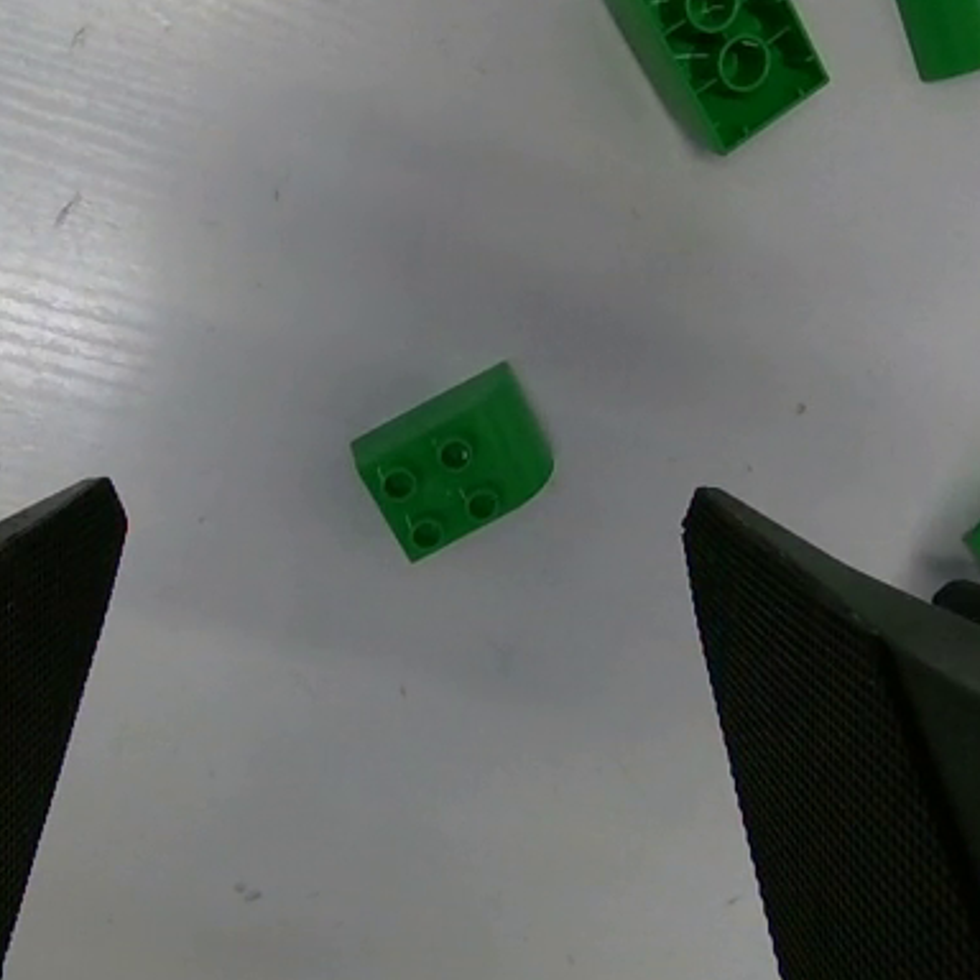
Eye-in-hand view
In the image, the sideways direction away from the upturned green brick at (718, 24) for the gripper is left.
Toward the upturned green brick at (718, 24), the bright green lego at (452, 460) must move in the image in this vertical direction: up.
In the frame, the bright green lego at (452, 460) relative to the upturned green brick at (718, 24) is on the left.
